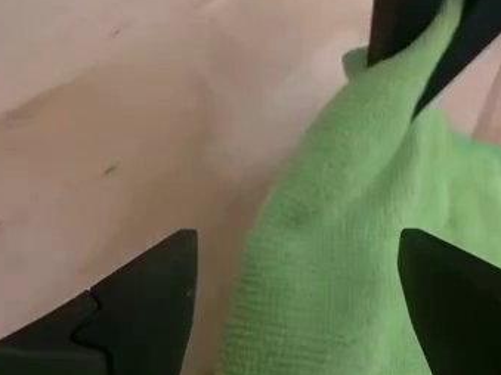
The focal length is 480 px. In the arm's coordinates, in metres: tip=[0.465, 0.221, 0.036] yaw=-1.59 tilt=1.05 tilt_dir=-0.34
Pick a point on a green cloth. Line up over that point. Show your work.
Green cloth: at (325, 362)
Going straight down, the gripper lands at: (253, 282)
Offset right in the image ≈ 0.021 m
Offset up in the image ≈ -0.019 m
Image right, in the arm's axes = (cos(yaw), sin(yaw)) = (cos(-1.59), sin(-1.59)) = (-0.019, -1.000)
Image up, in the arm's axes = (-sin(yaw), cos(yaw)) = (1.000, -0.019)
Move = offset right × image right + offset up × image up = 0.021 × (-0.019, -1.000) + (-0.019) × (1.000, -0.019) = (-0.019, -0.021) m
Goal = tip + move = (0.465, 0.221) + (-0.019, -0.021) = (0.446, 0.200) m
Distance to move = √((-0.019)² + (-0.021)²) = 0.028 m
Lined up to begin with (within 0.02 m)? 0.028 ≥ 0.02, so no
